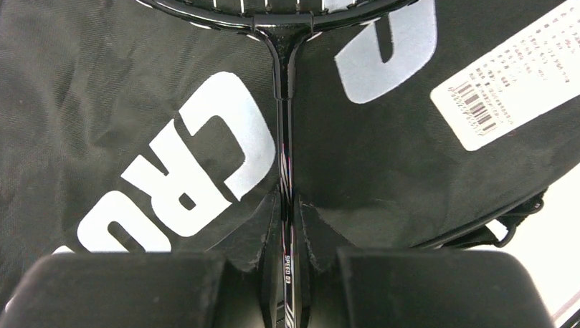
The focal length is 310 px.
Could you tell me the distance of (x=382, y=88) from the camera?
5.28 inches

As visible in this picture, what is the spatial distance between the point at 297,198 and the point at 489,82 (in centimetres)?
9.7

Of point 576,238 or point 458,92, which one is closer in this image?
point 458,92

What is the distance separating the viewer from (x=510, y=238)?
0.171 m

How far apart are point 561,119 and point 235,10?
14.7 cm

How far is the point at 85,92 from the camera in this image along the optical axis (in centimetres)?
13.4

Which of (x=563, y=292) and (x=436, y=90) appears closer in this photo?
(x=436, y=90)

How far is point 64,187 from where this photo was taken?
15.4 cm

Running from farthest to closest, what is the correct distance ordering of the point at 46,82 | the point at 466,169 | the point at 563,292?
the point at 563,292 → the point at 466,169 → the point at 46,82

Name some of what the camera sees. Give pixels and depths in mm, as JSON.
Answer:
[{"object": "white barcode label", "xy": [518, 69], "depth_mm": 126}, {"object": "bag", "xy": [135, 97], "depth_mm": 135}]

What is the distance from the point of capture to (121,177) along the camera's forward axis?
0.501 feet

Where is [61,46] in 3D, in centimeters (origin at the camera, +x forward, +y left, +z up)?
(12.5, 9.3, 4.8)

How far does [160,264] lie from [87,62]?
0.426 feet

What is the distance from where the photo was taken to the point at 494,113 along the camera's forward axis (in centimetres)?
13.7

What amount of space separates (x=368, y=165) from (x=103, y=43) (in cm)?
12.6

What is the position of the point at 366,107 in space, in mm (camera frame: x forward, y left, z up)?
(138, -34, 25)

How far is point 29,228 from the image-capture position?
0.540 ft

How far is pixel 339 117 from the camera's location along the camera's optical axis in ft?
0.458
